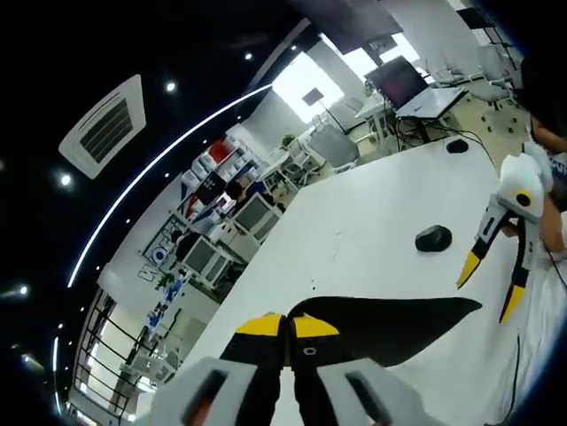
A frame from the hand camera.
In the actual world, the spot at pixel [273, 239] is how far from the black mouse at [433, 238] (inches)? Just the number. 33.8
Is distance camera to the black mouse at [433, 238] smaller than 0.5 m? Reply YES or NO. YES
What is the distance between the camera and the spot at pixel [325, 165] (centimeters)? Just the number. 396.4
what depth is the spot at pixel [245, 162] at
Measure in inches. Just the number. 213.5
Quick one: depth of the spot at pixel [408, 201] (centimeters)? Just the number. 51.0
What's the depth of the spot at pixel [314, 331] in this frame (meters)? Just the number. 0.082
